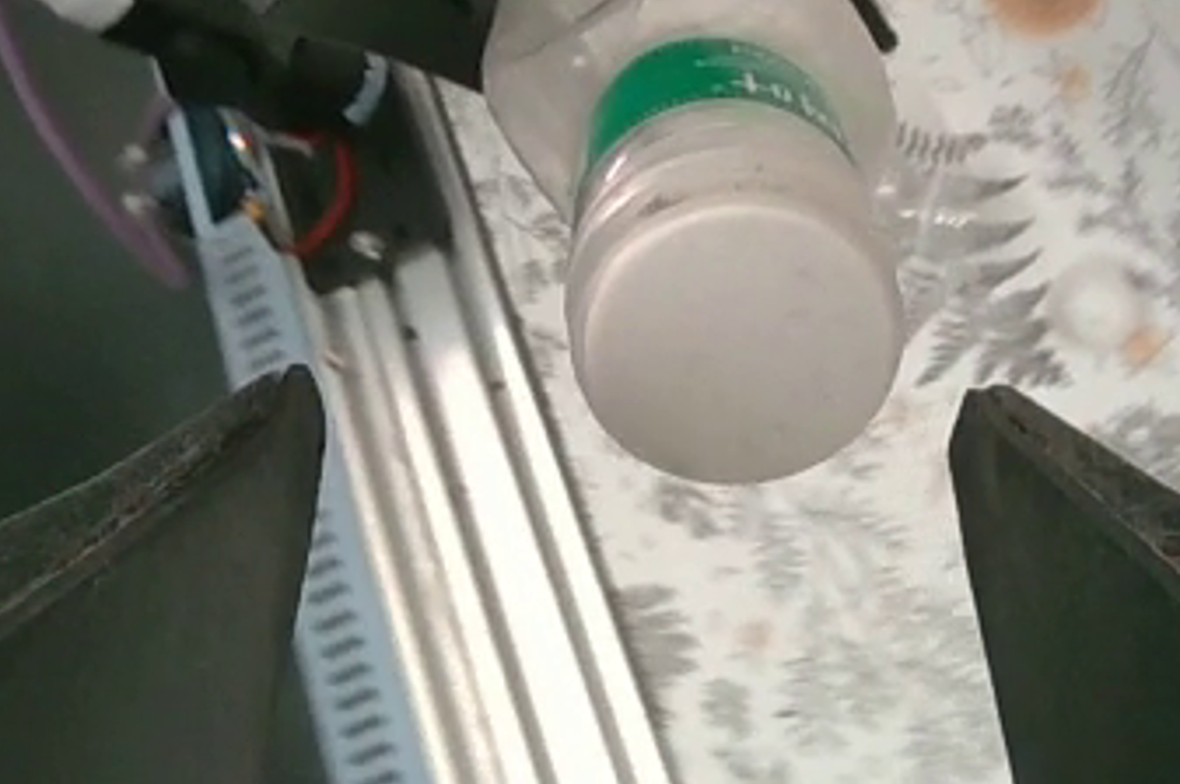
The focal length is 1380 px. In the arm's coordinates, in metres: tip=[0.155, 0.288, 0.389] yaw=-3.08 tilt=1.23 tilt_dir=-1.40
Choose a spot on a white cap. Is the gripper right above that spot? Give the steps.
White cap: at (733, 316)
Going straight down, the gripper lands at: (669, 431)
Error right in the image ≈ 0.010 m
Error up in the image ≈ 0.011 m
Image right, in the arm's axes = (cos(yaw), sin(yaw)) = (cos(-3.08), sin(-3.08)) = (-0.998, -0.062)
Image up, in the arm's axes = (-sin(yaw), cos(yaw)) = (0.062, -0.998)
Move = error right × image right + error up × image up = 0.010 × (-0.998, -0.062) + 0.011 × (0.062, -0.998) = (-0.009, -0.012) m
Target = tip + move = (0.155, 0.288) + (-0.009, -0.012) = (0.146, 0.276) m
Length of the move = √((-0.009)² + (-0.012)²) = 0.015 m
Lined up (within 0.02 m)? 0.015 < 0.02, so yes
